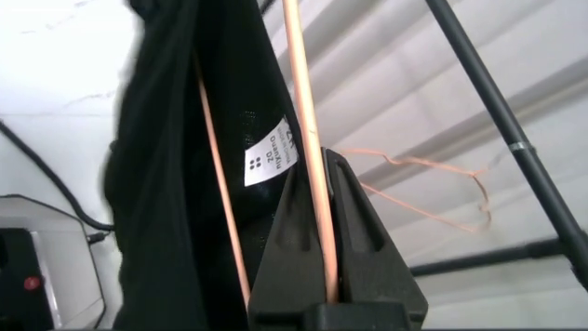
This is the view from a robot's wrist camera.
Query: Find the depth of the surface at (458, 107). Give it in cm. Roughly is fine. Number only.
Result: 85
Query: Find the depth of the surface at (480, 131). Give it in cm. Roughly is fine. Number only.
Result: 82
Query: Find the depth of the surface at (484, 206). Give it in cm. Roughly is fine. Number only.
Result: 82
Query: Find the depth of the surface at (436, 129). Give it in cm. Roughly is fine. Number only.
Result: 90
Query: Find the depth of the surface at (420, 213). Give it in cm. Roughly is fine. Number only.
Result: 95
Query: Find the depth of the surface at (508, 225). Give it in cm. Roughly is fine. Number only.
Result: 78
